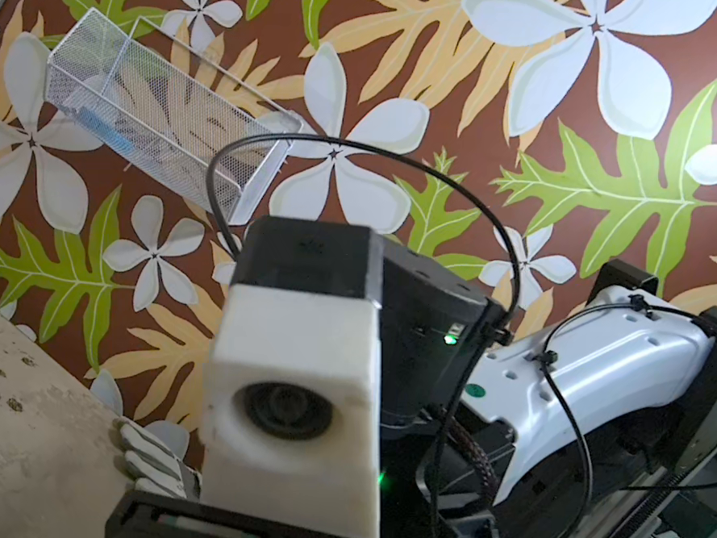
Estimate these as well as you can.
How far back from the spot at pixel (484, 300) is the spot at pixel (276, 152) along the optical axis (mm)? Roughly is fine. Say it as you would aloud.
three hundred eighty-three millimetres

So how far away from us is the spot at pixel (537, 285) in this picture (mm)? Roughly is fine. Say it as you would aloud.
seven hundred forty-four millimetres

Let me know the depth of the spot at pixel (166, 204). In mm, please. Roughly is fine. Say it as you would aloud.
six hundred ninety-four millimetres

Along the viewing direction, how far away is the spot at pixel (468, 498) (mm)? Roughly is fine. Say it as you would aloud.
two hundred seventy-eight millimetres

What's the depth to the spot at pixel (616, 91) (mm)? Roughly is fine. Say it as you would aloud.
seven hundred thirty-eight millimetres

distance camera the spot at pixel (127, 255)
In mm, please. Roughly is fine. Say it as you would aloud.
six hundred ninety-three millimetres

Distance of the spot at pixel (127, 255) relative to the spot at pixel (468, 498) (mm)? Roughly is fine. Say it as you would aloud.
five hundred sixty-six millimetres

What distance is there between the spot at pixel (276, 152) and the spot at pixel (166, 204) (mm)? Roughly is fine. Say it as you would aloud.
one hundred eighty-three millimetres

